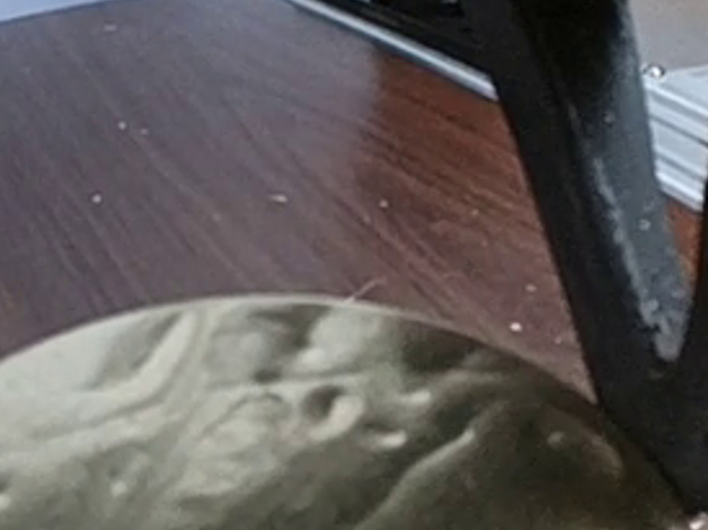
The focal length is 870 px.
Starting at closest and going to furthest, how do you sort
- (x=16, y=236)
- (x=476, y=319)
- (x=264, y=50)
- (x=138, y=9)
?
1. (x=476, y=319)
2. (x=16, y=236)
3. (x=264, y=50)
4. (x=138, y=9)

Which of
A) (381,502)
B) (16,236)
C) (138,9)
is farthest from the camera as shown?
(138,9)

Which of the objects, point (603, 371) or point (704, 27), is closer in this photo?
point (603, 371)

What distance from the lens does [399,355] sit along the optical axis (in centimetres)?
9.0

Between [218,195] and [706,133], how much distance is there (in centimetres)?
19.7

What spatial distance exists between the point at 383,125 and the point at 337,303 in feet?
0.768

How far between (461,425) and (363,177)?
0.676 feet

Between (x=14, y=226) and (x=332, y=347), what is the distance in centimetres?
19.1

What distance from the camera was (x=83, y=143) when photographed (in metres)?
0.305

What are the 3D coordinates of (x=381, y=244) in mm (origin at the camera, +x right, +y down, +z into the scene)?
(8, -6, 246)

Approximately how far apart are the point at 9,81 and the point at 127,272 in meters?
0.187

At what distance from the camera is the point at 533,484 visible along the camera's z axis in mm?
77

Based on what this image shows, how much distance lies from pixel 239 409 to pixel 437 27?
1.160 ft

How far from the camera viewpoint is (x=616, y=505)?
0.248 ft

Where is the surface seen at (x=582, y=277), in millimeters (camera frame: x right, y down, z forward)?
(25, 1, 91)

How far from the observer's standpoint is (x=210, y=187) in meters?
0.275

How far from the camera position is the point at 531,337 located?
21.0 centimetres

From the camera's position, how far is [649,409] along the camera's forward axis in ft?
0.272

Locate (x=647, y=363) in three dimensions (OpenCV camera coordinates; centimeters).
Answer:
(2.9, 0.9, 8.4)

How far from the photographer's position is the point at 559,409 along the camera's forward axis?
85 millimetres

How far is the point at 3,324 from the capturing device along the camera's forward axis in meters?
0.208

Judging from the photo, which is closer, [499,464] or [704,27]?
[499,464]

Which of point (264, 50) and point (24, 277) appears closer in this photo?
point (24, 277)
